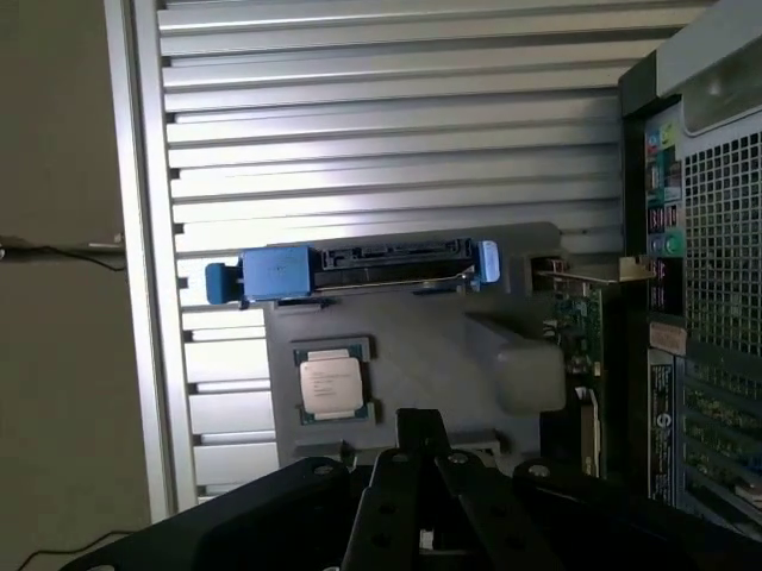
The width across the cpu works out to 4.2cm.
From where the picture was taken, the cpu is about 31.8cm away.
